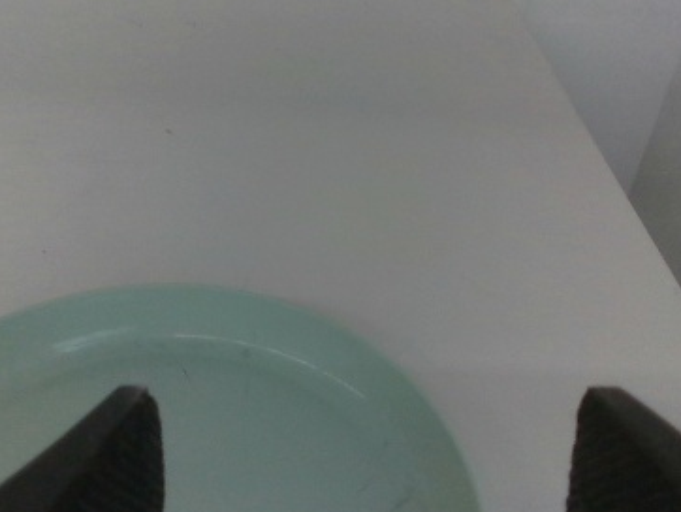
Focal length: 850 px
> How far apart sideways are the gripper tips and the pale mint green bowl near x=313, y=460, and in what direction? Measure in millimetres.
That's 12mm to the left.
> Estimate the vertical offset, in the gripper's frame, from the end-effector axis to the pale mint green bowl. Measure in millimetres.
94mm down.
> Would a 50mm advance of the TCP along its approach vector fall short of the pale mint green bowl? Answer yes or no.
Yes
